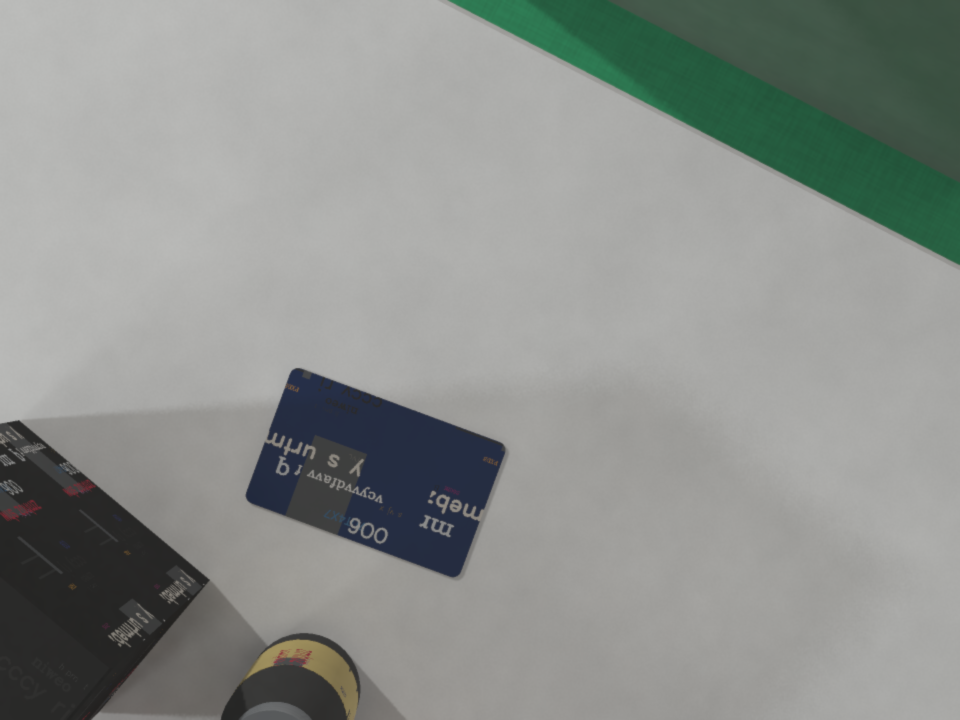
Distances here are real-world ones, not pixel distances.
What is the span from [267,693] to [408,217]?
188 millimetres

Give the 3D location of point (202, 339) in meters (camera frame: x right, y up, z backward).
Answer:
(-0.104, 0.008, -0.659)

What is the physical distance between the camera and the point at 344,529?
65.9 cm

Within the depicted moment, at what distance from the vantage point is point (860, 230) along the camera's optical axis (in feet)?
2.161

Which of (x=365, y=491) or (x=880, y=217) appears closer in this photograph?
(x=365, y=491)

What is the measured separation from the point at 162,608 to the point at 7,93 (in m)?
0.212

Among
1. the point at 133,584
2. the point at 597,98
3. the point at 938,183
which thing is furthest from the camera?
the point at 938,183

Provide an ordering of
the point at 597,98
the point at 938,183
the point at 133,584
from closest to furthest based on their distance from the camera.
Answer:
the point at 133,584, the point at 597,98, the point at 938,183

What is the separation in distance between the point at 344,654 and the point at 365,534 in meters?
0.045

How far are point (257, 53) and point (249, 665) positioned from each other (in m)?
0.230

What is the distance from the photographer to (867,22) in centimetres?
118.3

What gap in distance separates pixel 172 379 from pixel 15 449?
0.068m

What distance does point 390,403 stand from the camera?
0.659 metres

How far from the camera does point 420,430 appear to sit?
25.93 inches

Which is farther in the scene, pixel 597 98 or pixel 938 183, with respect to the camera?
pixel 938 183

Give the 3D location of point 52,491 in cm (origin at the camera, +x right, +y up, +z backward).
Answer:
(-14.7, -4.5, -60.3)

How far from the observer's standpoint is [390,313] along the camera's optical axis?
659 millimetres

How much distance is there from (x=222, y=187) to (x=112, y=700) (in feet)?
0.647

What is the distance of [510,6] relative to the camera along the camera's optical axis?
1.513 meters

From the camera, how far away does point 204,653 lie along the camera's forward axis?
26.01 inches

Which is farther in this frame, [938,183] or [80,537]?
[938,183]

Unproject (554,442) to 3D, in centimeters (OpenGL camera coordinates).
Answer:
(2.8, -3.1, -66.0)

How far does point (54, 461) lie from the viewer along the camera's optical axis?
2.109ft
